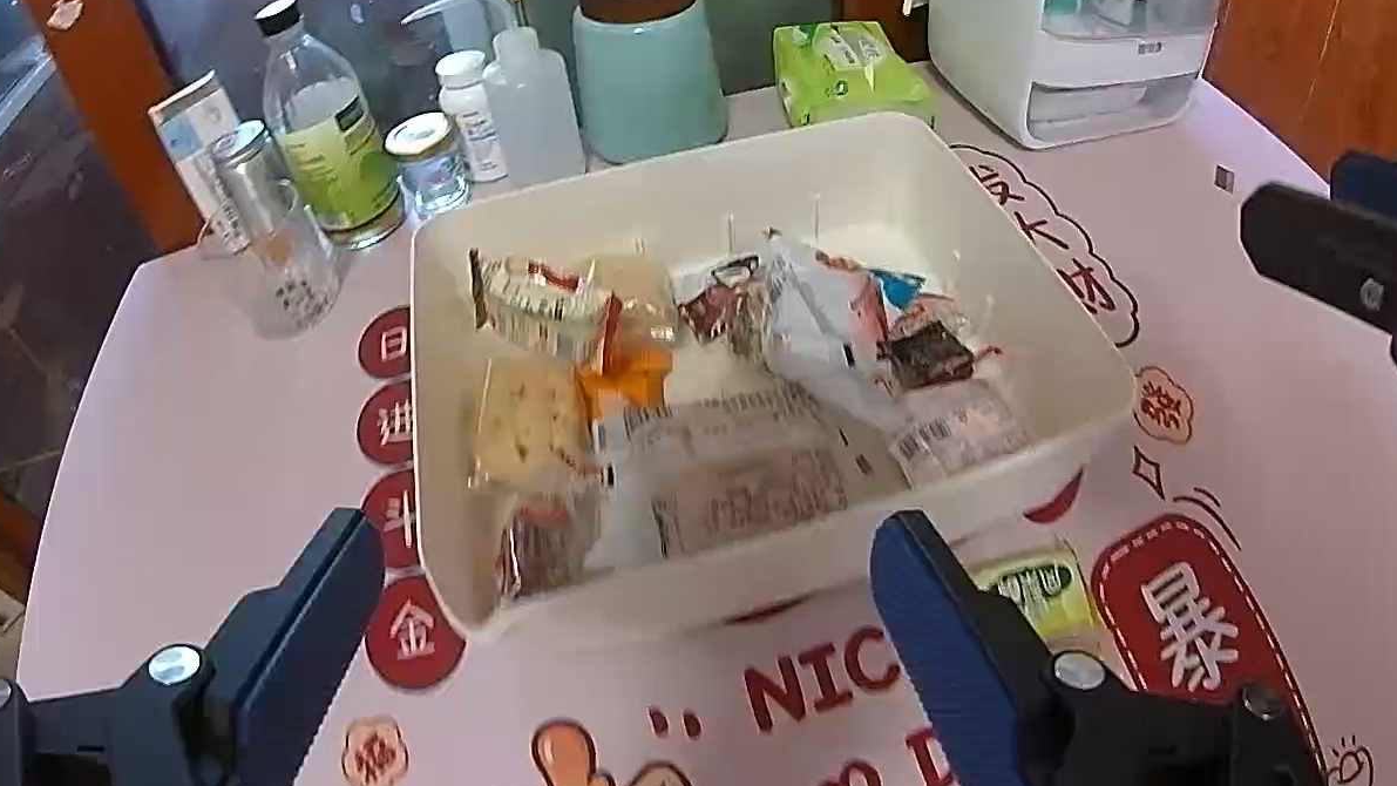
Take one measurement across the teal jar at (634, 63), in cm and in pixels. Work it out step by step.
Physical size ~ 10.0 cm
Endpoints: (577, 76), (712, 46)
Apparent size = sqrt((712 - 577)**2 + (76 - 46)**2) = 138 px
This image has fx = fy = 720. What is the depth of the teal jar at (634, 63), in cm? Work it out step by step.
Depth = focal length * physical size / apparent size = 720 * 10.0 / 138 = 52.2 cm
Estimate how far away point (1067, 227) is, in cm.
44.5
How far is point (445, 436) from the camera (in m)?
0.328
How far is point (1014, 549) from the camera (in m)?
0.304
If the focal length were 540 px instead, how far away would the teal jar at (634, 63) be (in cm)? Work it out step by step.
Depth = focal length * physical size / apparent size = 540 * 10.0 / 138 = 39.1 cm
